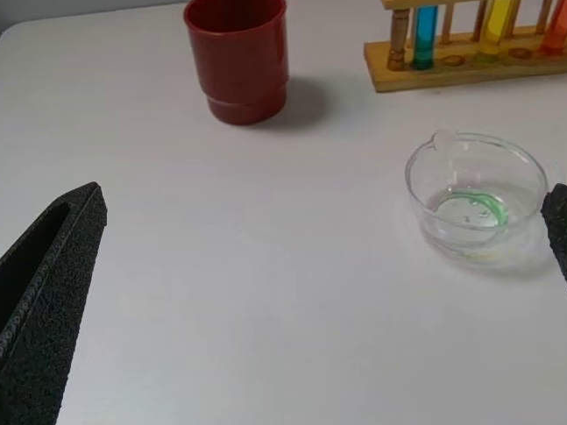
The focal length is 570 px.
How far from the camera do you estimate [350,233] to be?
39.3 cm

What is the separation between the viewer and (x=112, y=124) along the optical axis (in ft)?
1.63

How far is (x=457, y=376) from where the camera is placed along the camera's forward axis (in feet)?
1.04

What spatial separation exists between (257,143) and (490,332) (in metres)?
0.23

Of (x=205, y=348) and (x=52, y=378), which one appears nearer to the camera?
(x=52, y=378)

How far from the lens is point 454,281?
35.9cm

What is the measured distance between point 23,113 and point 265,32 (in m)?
0.25

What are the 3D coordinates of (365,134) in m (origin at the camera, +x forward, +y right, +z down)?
(0.465, 0.067, -0.064)

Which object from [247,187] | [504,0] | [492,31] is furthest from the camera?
[492,31]

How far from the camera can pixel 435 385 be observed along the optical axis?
0.31 m

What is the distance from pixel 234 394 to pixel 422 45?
0.33 metres

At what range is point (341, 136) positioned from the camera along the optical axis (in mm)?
465

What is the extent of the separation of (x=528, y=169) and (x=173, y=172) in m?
0.26

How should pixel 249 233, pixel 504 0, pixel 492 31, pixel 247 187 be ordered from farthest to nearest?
pixel 492 31 > pixel 504 0 > pixel 247 187 > pixel 249 233

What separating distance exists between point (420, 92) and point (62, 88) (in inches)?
13.22

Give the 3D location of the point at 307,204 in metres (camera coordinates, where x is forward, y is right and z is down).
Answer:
(0.414, 0.017, -0.006)

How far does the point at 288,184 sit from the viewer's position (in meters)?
0.43

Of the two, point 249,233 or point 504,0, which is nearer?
point 249,233

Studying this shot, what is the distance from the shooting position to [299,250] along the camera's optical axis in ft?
1.27

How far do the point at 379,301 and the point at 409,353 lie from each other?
39 mm

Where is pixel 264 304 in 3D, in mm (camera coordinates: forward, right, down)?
(358, -12, 58)

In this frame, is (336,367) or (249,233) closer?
(336,367)

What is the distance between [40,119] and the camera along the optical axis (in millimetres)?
509
